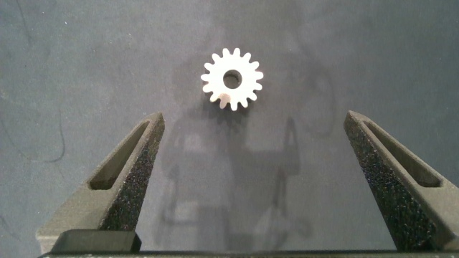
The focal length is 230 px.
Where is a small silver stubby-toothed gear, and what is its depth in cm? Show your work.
Pixel: (232, 65)
Edge pixels: (204, 64), (253, 90)
Apparent span = √((253 - 204)² + (90 - 64)²) = 55 px
True span ≈ 4.4 cm
Distance = focal length · true span / apparent span = 230 · 4.4 / 55 = 18.4 cm
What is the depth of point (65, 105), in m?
0.207
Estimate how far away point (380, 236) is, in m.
0.247
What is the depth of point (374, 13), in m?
0.224
